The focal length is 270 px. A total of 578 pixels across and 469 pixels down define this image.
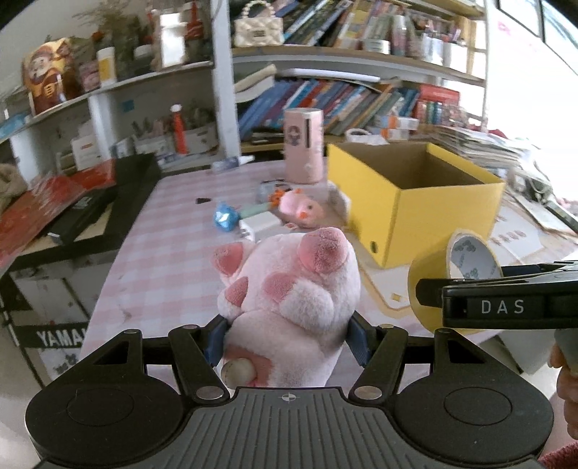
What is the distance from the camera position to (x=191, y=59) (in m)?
0.612

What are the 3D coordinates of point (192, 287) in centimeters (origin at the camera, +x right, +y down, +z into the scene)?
(-13.0, 5.1, 33.9)

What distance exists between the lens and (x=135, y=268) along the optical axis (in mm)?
371

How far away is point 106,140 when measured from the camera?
0.671 meters

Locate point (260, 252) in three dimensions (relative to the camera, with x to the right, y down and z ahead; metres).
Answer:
(-0.014, 0.001, 0.128)

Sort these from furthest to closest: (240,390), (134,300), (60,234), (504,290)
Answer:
(60,234) > (134,300) > (504,290) > (240,390)

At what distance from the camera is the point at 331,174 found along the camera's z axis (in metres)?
0.472

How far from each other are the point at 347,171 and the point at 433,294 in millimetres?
297

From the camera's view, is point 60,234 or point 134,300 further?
point 60,234

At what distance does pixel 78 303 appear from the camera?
3.059ft

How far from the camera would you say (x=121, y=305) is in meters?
0.309

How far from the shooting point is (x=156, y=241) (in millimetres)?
431

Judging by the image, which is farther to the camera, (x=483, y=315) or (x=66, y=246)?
(x=66, y=246)

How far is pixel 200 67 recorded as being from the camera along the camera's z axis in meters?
0.616

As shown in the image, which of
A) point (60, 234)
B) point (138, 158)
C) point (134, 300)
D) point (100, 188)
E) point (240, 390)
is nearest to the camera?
point (240, 390)

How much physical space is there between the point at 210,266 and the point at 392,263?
25.8 cm

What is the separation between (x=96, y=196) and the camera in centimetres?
47.7

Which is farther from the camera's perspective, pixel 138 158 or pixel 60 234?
pixel 138 158

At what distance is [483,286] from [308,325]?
0.085 metres

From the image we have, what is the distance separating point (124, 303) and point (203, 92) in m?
0.803

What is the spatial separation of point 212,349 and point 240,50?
0.732 metres

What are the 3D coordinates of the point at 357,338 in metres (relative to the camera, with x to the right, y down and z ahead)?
(0.029, 0.039, 0.110)

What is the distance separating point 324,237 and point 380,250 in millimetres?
263
